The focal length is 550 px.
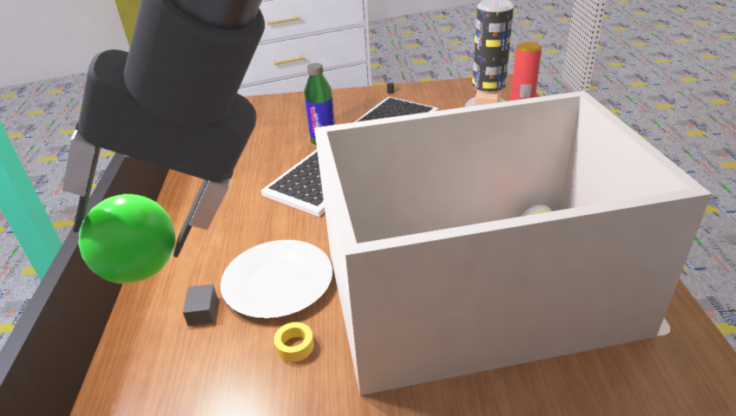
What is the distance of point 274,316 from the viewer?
73.5 cm

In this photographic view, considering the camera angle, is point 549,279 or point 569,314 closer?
point 549,279

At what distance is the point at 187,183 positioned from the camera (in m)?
1.042

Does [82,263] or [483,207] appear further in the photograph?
[483,207]

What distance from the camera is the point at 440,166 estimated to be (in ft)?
2.565

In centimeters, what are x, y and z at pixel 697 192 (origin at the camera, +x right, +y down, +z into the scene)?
(33.8, -1.6, 56.5)

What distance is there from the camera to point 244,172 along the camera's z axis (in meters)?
1.060

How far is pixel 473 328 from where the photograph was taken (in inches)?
24.24

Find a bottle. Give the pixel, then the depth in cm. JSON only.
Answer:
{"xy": [318, 100], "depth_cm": 106.9}

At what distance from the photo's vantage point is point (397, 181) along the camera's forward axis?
78.2 centimetres

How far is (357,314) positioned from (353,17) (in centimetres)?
186.7

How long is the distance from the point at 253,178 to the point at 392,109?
35.4cm

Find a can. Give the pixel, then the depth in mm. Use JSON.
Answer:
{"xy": [492, 45], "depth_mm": 825}

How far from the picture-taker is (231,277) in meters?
0.805

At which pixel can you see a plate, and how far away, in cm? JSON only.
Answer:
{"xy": [276, 278], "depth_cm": 81.1}

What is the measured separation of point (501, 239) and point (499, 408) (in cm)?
21.3

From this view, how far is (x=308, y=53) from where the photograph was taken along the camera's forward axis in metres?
2.228

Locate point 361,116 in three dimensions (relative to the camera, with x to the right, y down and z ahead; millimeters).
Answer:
(-14, -204, 1224)

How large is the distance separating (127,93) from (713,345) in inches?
27.98
